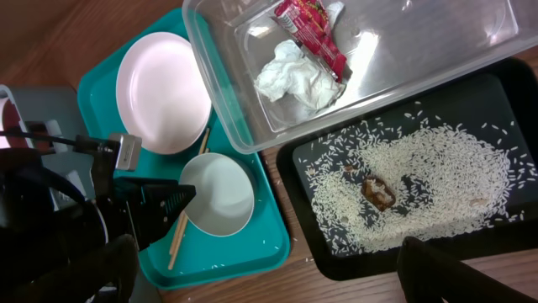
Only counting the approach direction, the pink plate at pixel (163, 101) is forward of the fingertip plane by 0.365m.
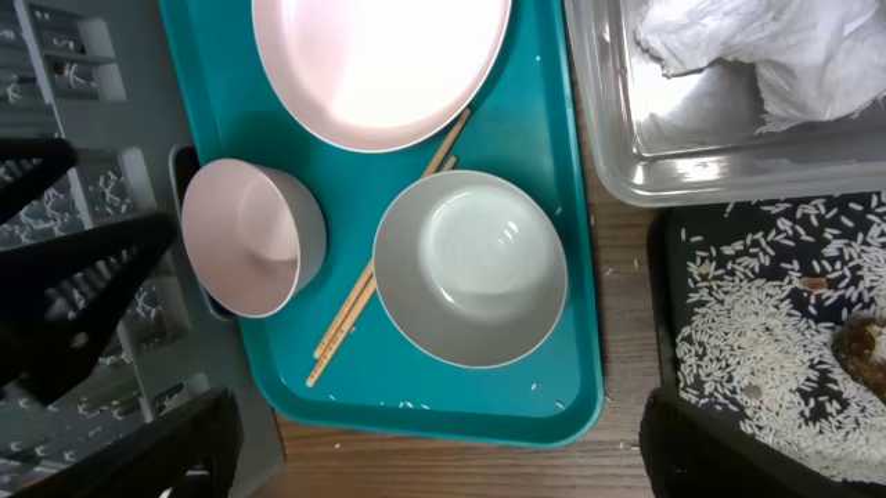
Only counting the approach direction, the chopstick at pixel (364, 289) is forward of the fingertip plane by 0.230m.
